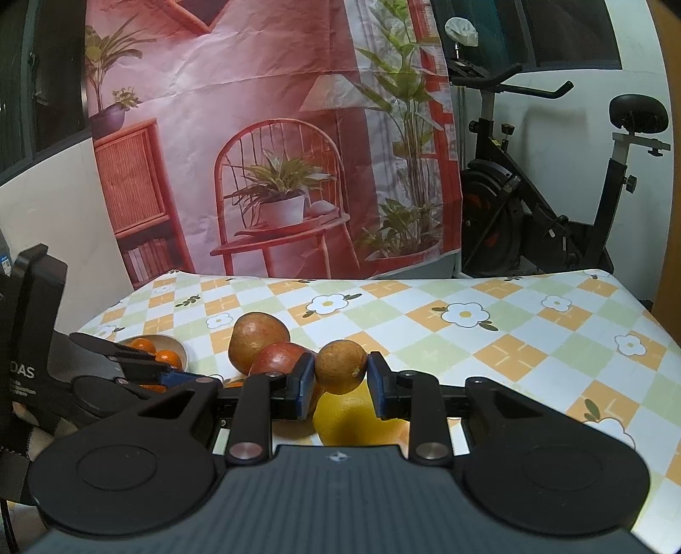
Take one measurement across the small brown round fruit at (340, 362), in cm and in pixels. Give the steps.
Physical span ≈ 2.4 cm
Edge pixels: (340, 340), (340, 394)
Apparent span = 394 - 340 = 54 px
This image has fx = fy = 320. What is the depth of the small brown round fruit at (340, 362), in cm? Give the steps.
Distance from the camera = focal length * physical span / apparent span = 320 * 2.4 / 54 = 14.2 cm
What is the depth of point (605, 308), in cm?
28.7
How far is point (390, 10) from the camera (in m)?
0.830
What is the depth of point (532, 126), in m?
1.093
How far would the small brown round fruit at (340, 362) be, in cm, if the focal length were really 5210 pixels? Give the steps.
Distance from the camera = focal length * physical span / apparent span = 5210 * 2.4 / 54 = 231.6 cm
